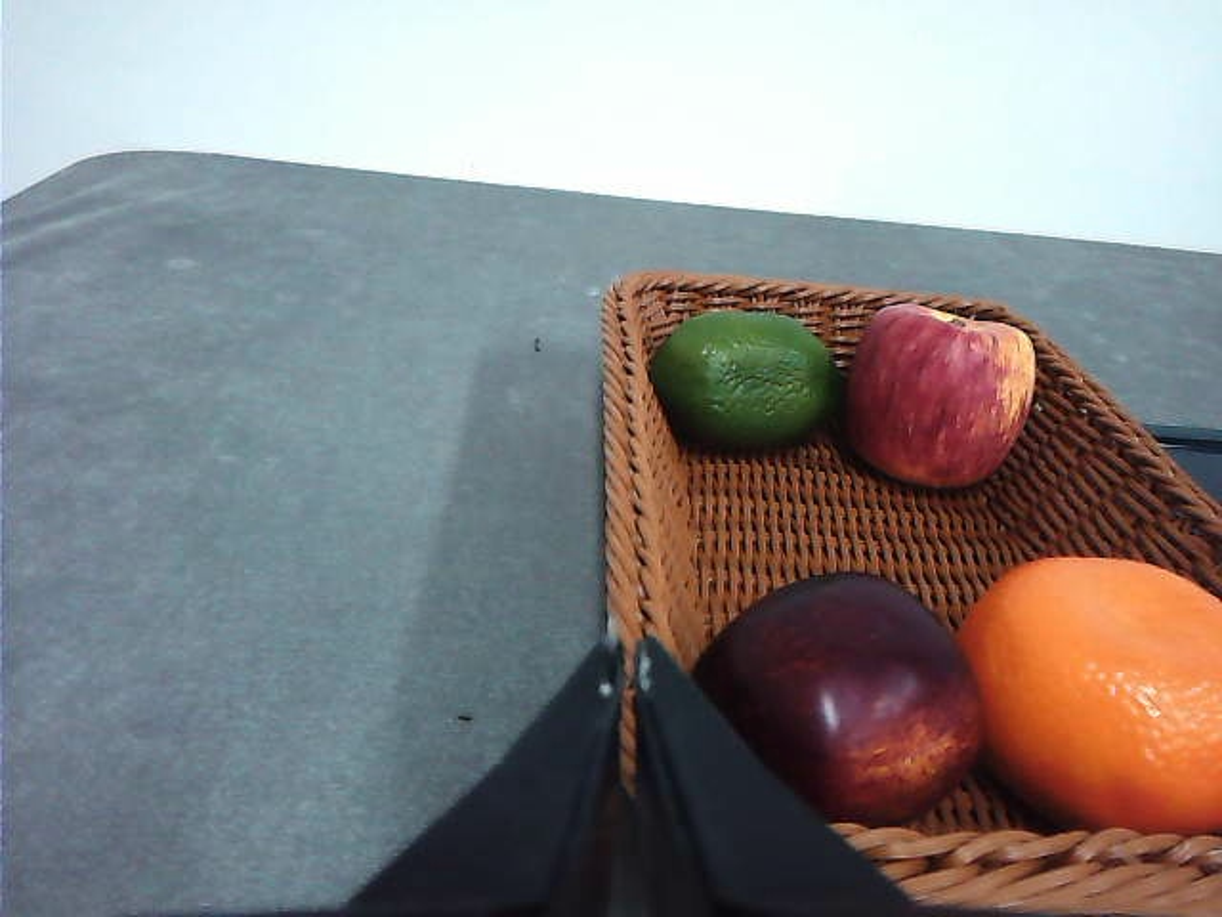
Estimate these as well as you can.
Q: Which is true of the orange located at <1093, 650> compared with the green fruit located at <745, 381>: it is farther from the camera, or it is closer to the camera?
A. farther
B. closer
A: B
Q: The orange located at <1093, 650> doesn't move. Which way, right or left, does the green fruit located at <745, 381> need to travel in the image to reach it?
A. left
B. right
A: B
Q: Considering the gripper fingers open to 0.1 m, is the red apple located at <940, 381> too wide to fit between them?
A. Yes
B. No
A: B
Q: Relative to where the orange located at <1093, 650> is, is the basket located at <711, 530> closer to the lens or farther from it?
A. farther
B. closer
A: A
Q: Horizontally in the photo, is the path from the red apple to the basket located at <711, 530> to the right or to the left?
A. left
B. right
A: A
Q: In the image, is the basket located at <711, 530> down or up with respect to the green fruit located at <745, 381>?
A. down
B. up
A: A
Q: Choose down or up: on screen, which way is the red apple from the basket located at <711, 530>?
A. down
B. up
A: B
